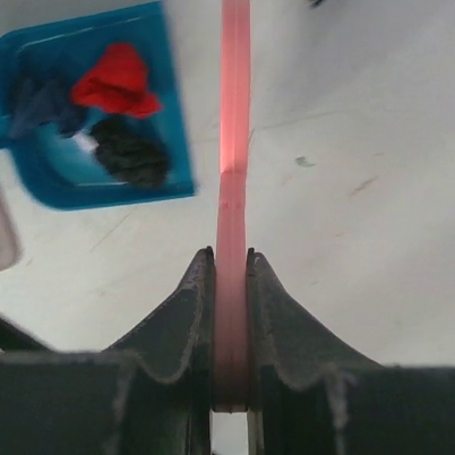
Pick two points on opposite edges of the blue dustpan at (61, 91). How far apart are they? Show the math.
Actual span ~ 12.2 cm
Edge pixels: (50, 24), (81, 208)
Span in pixels = sqrt((81 - 50)**2 + (208 - 24)**2) = 187 px
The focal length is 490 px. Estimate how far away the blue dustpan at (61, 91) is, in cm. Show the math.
Depth = focal length * actual span / span in pixels = 490 * 12.2 / 187 = 32.0 cm
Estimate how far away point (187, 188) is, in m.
0.343
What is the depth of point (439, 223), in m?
0.358
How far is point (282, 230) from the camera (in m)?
0.359
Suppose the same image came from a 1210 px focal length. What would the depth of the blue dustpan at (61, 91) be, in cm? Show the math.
Depth = focal length * actual span / span in pixels = 1210 * 12.2 / 187 = 78.9 cm
